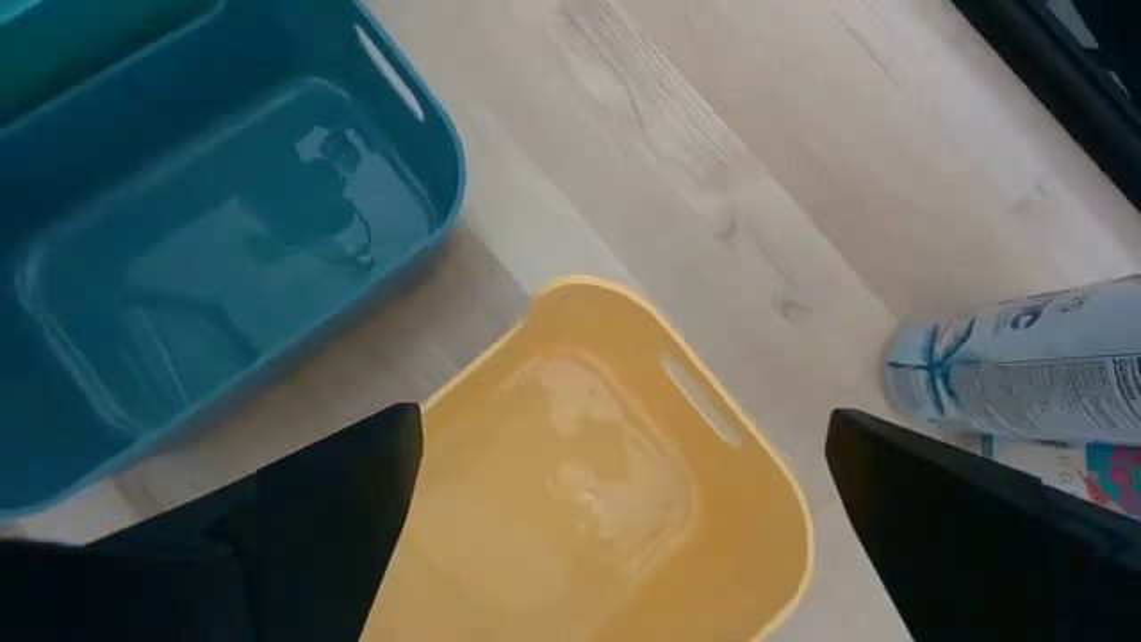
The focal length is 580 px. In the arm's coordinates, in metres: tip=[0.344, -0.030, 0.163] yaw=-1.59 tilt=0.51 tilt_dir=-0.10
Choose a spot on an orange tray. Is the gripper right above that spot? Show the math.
Orange tray: pixel (608, 525)
Going straight down, the gripper lands at: (577, 414)
Offset right in the picture ≈ 0.015 m
Offset up in the picture ≈ -0.052 m
Picture right, in the arm's axes = (cos(yaw), sin(yaw)) = (cos(-1.59), sin(-1.59)) = (-0.019, -1.000)
Picture up, in the arm's axes = (-sin(yaw), cos(yaw)) = (1.000, -0.019)
Move = offset right × picture right + offset up × picture up = 0.015 × (-0.019, -1.000) + (-0.052) × (1.000, -0.019) = (-0.052, -0.014) m
Target = tip + move = (0.344, -0.030) + (-0.052, -0.014) = (0.292, -0.044) m
Distance to move = √((-0.052)² + (-0.014)²) = 0.054 m
Lined up (within 0.02 m)? 0.054 ≥ 0.02, so no
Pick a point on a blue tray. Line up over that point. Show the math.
Blue tray: pixel (232, 181)
Going straight down, the gripper lands at: (577, 414)
Offset right in the picture ≈ -0.167 m
Offset up in the picture ≈ 0.110 m
Picture right, in the arm's axes = (cos(yaw), sin(yaw)) = (cos(-1.59), sin(-1.59)) = (-0.019, -1.000)
Picture up, in the arm's axes = (-sin(yaw), cos(yaw)) = (1.000, -0.019)
Move = offset right × picture right + offset up × picture up = -0.167 × (-0.019, -1.000) + 0.110 × (1.000, -0.019) = (0.113, 0.165) m
Target = tip + move = (0.344, -0.030) + (0.113, 0.165) = (0.457, 0.135) m
Distance to move = √(0.113² + 0.165²) = 0.200 m
Lined up to begin with (within 0.02 m)? 0.200 ≥ 0.02, so no
